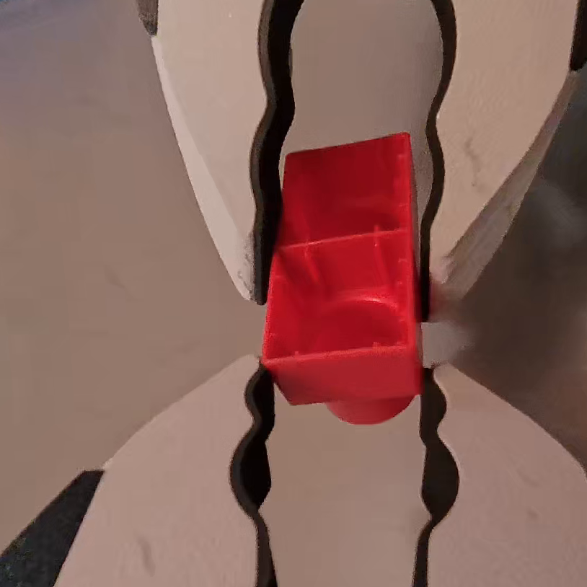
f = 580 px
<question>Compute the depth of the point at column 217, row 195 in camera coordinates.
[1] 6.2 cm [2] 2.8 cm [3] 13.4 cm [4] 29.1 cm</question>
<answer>3</answer>
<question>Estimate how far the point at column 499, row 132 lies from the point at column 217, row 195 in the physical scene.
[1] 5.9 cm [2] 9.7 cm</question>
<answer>1</answer>
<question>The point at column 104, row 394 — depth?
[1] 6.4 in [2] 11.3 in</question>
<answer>2</answer>
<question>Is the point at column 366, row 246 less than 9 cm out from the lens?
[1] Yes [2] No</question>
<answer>2</answer>
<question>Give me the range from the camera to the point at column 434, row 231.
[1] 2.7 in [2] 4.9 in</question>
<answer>2</answer>
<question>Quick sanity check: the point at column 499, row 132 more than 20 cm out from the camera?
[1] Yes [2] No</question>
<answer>2</answer>
